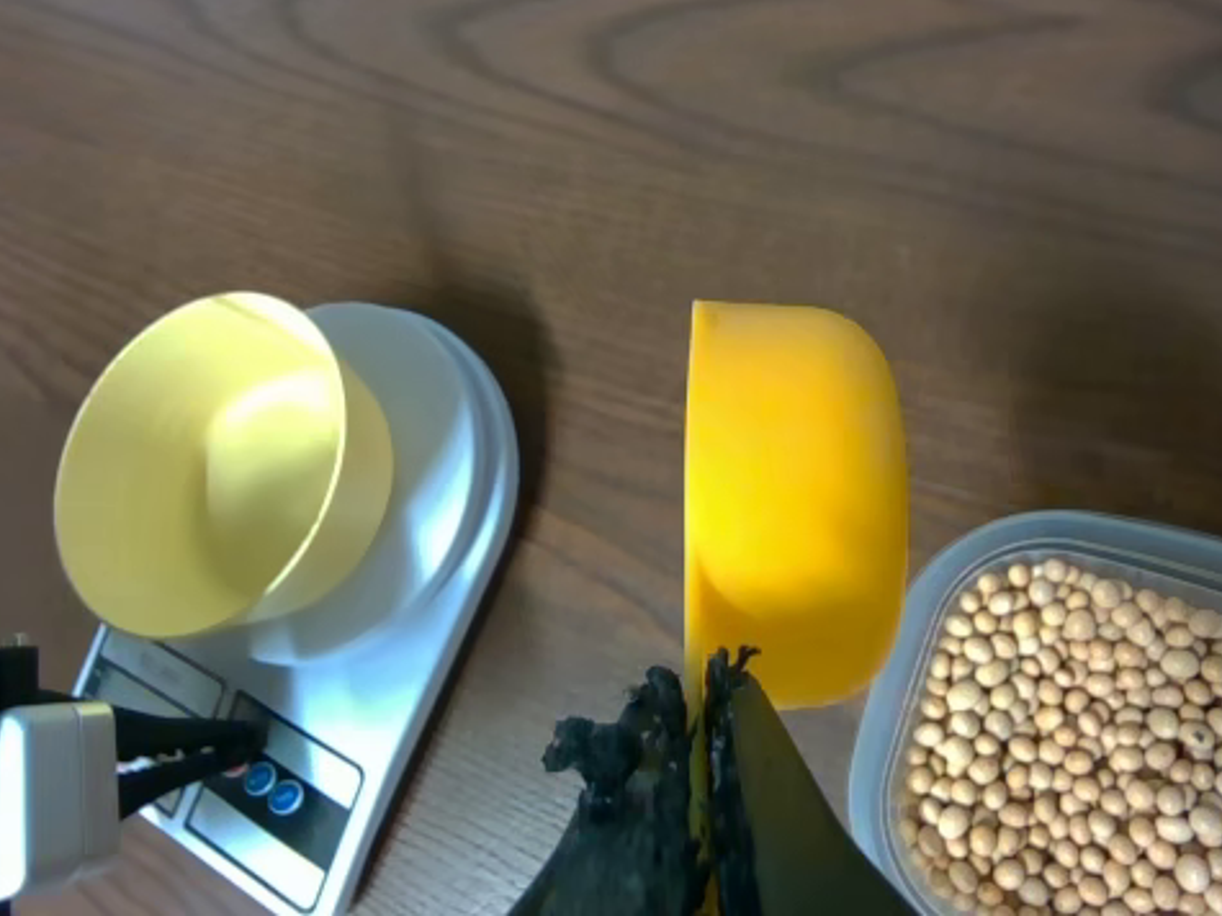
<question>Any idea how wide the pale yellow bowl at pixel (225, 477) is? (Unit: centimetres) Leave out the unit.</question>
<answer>11.7</answer>
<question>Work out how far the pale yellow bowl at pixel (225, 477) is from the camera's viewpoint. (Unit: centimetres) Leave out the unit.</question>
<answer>32.4</answer>
